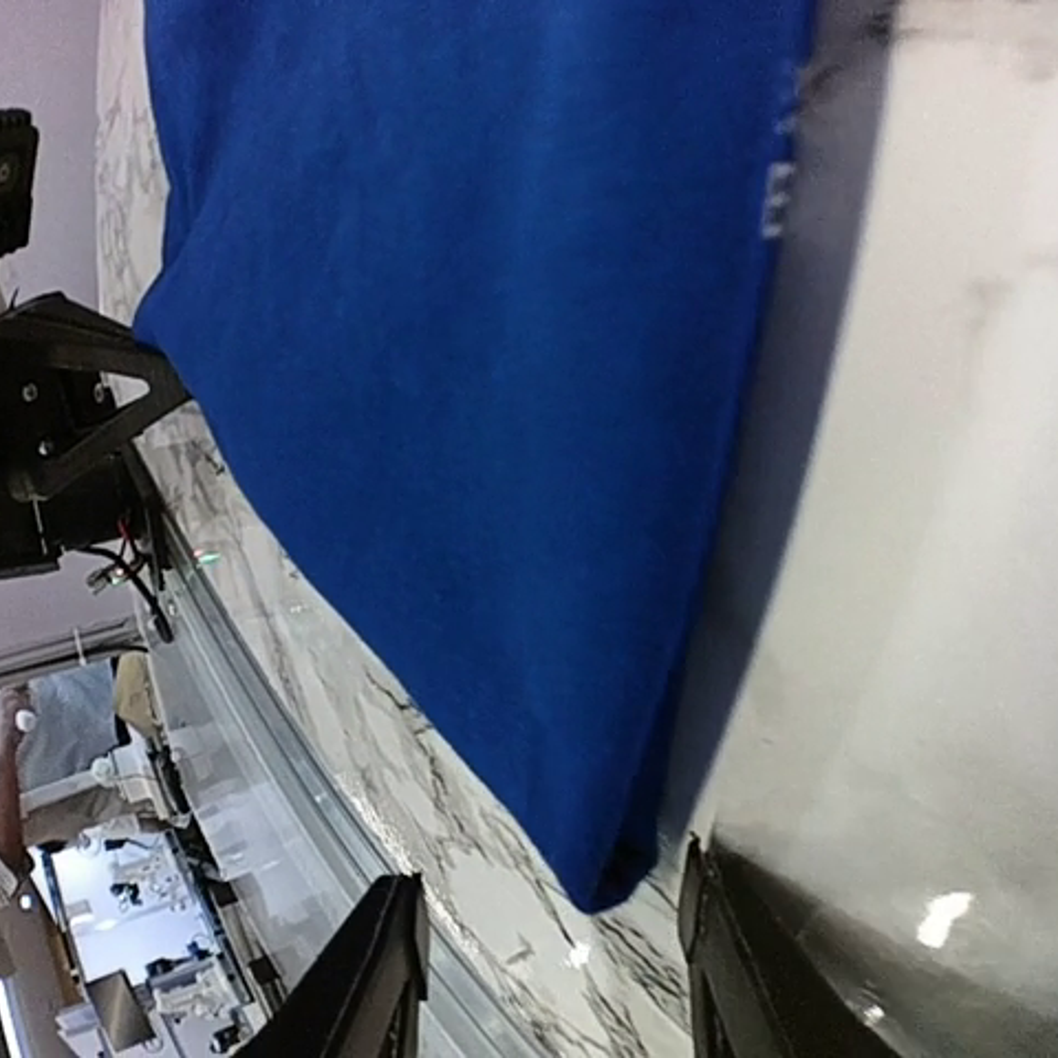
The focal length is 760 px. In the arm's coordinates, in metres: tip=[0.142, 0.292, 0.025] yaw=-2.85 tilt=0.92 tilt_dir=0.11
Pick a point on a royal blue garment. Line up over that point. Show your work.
Royal blue garment: pixel (457, 296)
Where the gripper would land: (625, 867)
Gap right in the picture ~ -0.033 m
Gap up in the picture ~ 0.078 m
Picture right, in the arm's axes = (cos(yaw), sin(yaw)) = (cos(-2.85), sin(-2.85)) = (-0.958, -0.287)
Picture up, in the arm's axes = (-sin(yaw), cos(yaw)) = (0.287, -0.958)
Move = gap right * picture right + gap up * picture up = -0.033 * (-0.958, -0.287) + 0.078 * (0.287, -0.958) = (0.054, -0.065) m
Goal = tip + move = (0.142, 0.292) + (0.054, -0.065) = (0.196, 0.227) m
Length of the move = sqrt(0.054**2 + (-0.065)**2) = 0.085 m
Lined up before the move (within 0.02 m)? 0.085 >= 0.02, so no
